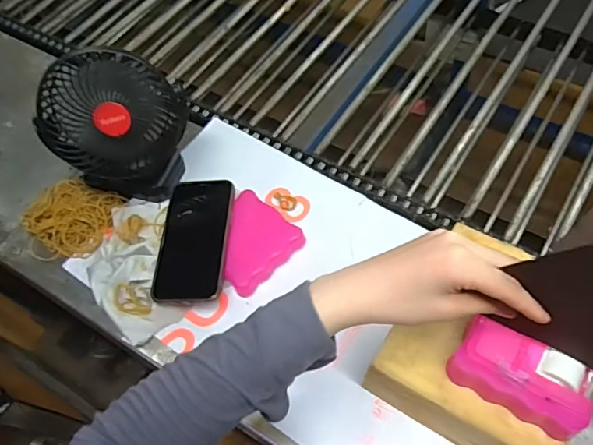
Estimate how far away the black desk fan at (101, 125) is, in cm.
59.0
